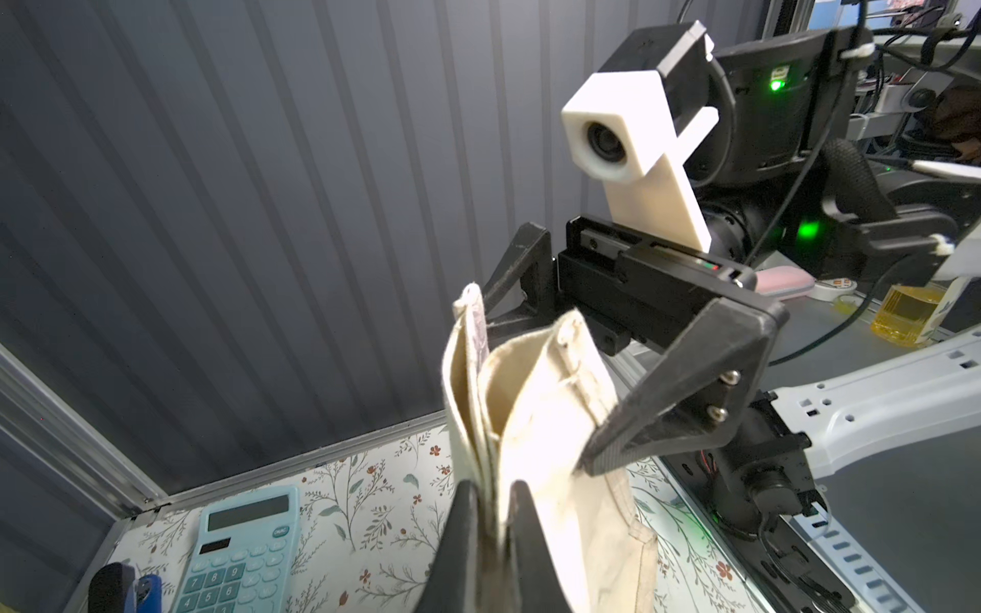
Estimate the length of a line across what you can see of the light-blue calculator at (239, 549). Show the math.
Actual span ≈ 12.4 cm
Edge pixels: (194, 549), (295, 549)
Span in the image = 295 - 194 = 101 px
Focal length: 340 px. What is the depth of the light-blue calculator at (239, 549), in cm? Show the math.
Depth = focal length · actual span / span in the image = 340 · 12.4 / 101 = 41.7 cm
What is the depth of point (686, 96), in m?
0.13
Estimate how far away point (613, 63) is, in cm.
13.9
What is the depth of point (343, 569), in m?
0.40
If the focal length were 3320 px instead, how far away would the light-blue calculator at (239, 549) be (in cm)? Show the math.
Depth = focal length · actual span / span in the image = 3320 · 12.4 / 101 = 407.6 cm
